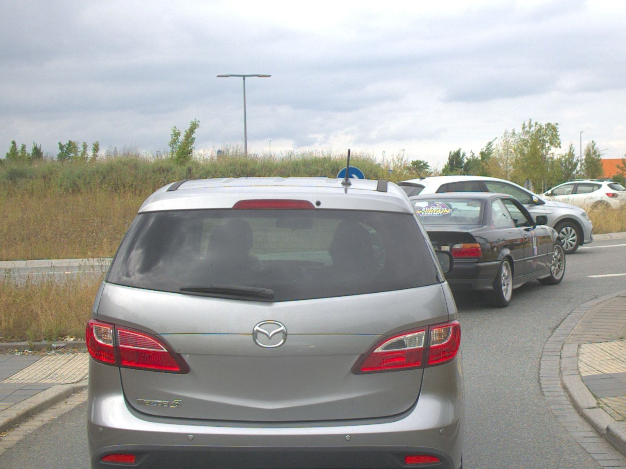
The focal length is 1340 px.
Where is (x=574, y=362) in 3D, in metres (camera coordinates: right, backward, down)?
(2.32, -11.82, 1.12)

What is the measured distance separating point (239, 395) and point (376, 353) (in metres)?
0.64

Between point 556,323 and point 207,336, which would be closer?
point 207,336

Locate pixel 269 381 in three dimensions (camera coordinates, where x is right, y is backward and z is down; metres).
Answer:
(-0.19, -5.79, 0.63)

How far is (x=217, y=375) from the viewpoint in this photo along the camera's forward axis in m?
5.68

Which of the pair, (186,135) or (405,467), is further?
(186,135)

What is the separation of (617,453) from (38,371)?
5497 millimetres

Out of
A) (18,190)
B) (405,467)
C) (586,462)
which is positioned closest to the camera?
(405,467)

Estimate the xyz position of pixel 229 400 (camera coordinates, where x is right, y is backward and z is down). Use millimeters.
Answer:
(-358, -5760, 707)

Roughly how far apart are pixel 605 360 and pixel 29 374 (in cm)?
497

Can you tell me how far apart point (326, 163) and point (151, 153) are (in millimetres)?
7232

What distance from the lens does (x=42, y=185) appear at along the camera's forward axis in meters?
32.9

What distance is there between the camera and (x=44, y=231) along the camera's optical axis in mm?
27964

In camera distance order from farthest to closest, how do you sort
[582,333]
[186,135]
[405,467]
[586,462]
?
1. [186,135]
2. [582,333]
3. [586,462]
4. [405,467]

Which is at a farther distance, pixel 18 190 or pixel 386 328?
pixel 18 190

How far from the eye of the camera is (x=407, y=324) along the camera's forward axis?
5.68 metres

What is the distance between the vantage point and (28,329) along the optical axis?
13138mm

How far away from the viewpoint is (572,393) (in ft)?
33.1

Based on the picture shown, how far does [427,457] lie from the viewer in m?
5.61

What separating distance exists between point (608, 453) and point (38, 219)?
22.7 meters

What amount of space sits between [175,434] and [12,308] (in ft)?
26.7

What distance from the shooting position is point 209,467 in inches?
220

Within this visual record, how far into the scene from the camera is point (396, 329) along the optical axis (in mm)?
5638
